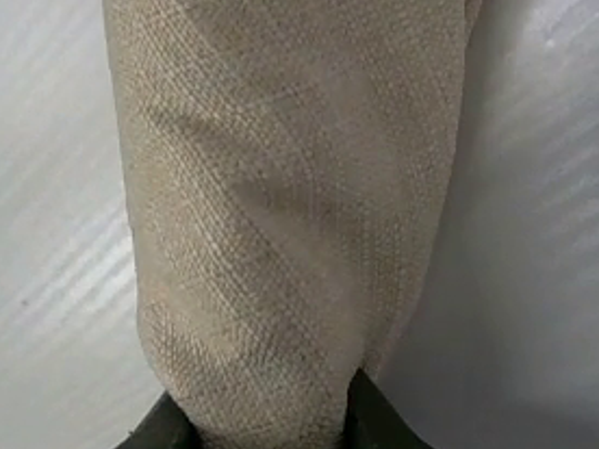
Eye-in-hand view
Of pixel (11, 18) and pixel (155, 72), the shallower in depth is pixel (155, 72).
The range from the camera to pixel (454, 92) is 11.9 cm.
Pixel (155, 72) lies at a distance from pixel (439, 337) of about 6.4 cm.
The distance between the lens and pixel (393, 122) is 11.3 cm.
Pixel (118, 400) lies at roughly 19.6 cm from the camera.
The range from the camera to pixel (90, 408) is 20.4 cm.
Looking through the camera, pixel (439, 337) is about 13.9 cm away.
